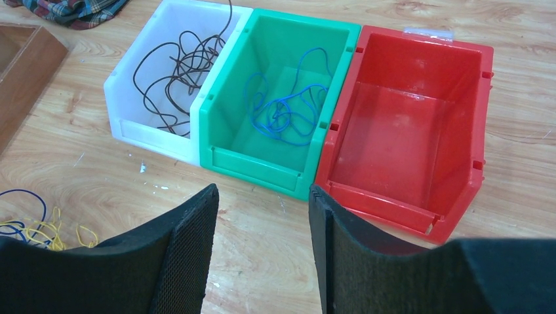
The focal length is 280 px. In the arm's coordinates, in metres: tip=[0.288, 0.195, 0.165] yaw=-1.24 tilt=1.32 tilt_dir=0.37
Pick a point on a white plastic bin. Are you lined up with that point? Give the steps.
White plastic bin: pixel (141, 127)
Spot straight below the gripper: (289, 240)
Error right in the image ≈ -0.159 m
Error up in the image ≈ 0.116 m
Image right, in the arm's axes = (cos(yaw), sin(yaw)) = (cos(-1.24), sin(-1.24)) = (0.325, -0.946)
Image up, in the arm's axes = (-sin(yaw), cos(yaw)) = (0.946, 0.325)
Move = error right · image right + error up · image up = -0.159 · (0.325, -0.946) + 0.116 · (0.946, 0.325) = (0.058, 0.188) m
Goal = tip + move = (0.288, 0.195) + (0.058, 0.188) = (0.346, 0.383) m
Distance to move = √(0.058² + 0.188²) = 0.197 m
Lined up (within 0.02 m)? 0.197 ≥ 0.02, so no
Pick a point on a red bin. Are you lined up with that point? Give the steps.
Red bin: pixel (406, 131)
Spot straight below the gripper: (289, 240)
Error right in the image ≈ 0.134 m
Error up in the image ≈ 0.115 m
Image right, in the arm's axes = (cos(yaw), sin(yaw)) = (cos(-1.24), sin(-1.24)) = (0.325, -0.946)
Image up, in the arm's axes = (-sin(yaw), cos(yaw)) = (0.946, 0.325)
Move = error right · image right + error up · image up = 0.134 · (0.325, -0.946) + 0.115 · (0.946, 0.325) = (0.152, -0.089) m
Goal = tip + move = (0.288, 0.195) + (0.152, -0.089) = (0.440, 0.106) m
Distance to move = √(0.152² + (-0.089)²) = 0.176 m
Lined up (within 0.02 m)? 0.176 ≥ 0.02, so no
